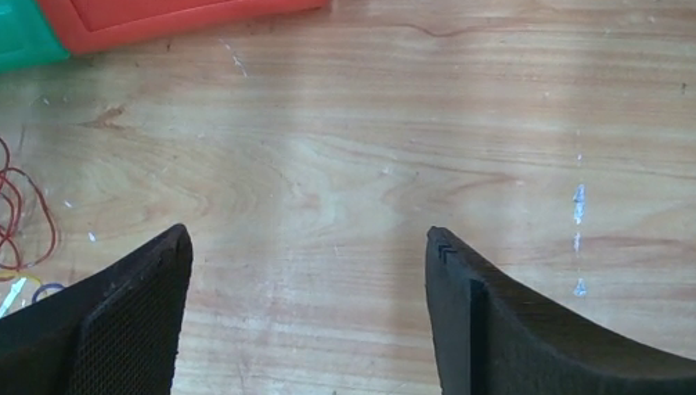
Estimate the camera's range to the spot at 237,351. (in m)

Roughly 0.255 meters

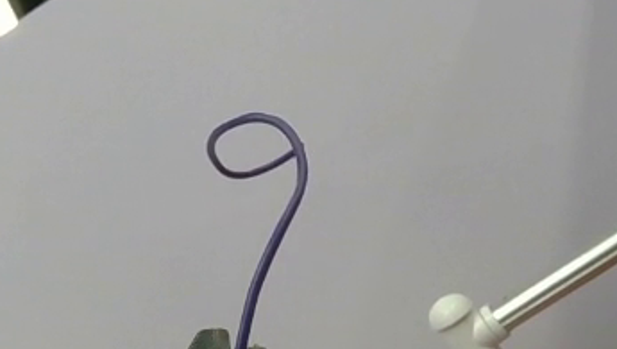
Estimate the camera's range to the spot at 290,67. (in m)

Roughly 0.674 meters

